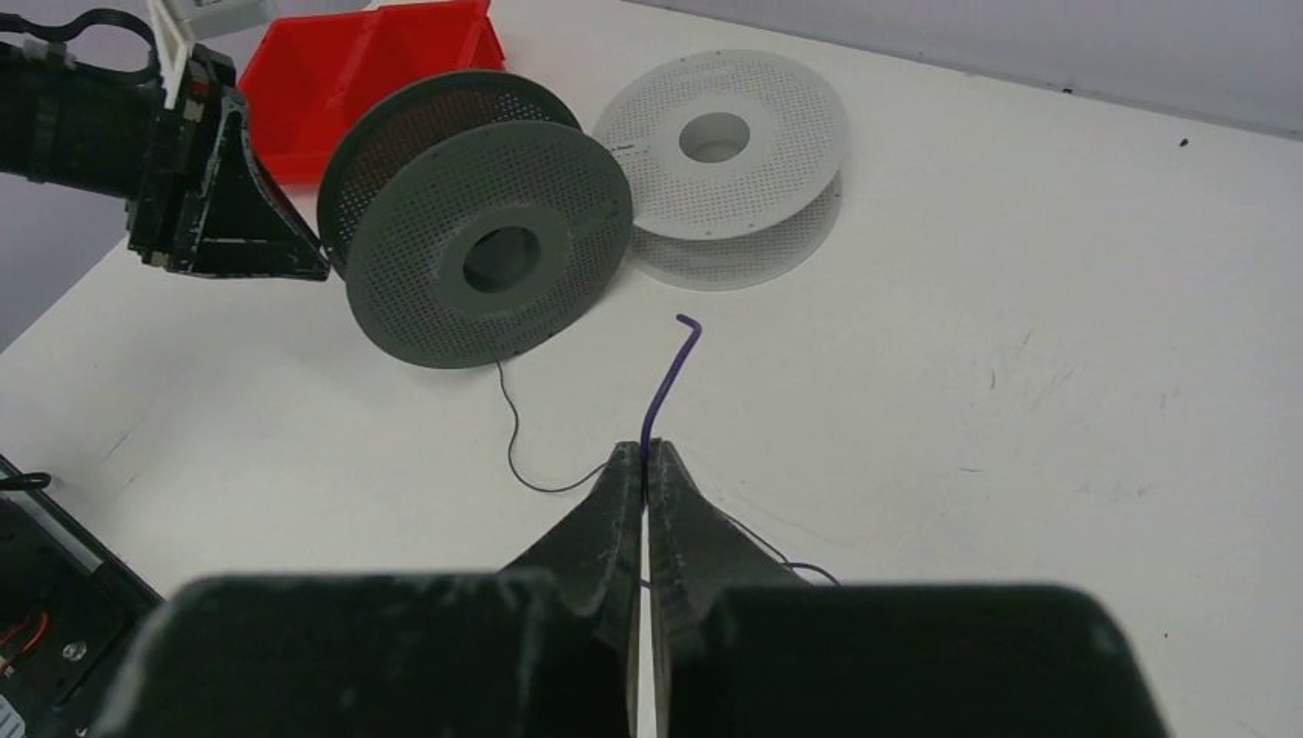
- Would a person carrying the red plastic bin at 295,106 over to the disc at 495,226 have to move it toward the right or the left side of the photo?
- right
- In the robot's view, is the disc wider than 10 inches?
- no
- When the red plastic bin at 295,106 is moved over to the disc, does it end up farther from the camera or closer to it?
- closer
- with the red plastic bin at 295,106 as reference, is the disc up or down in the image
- down
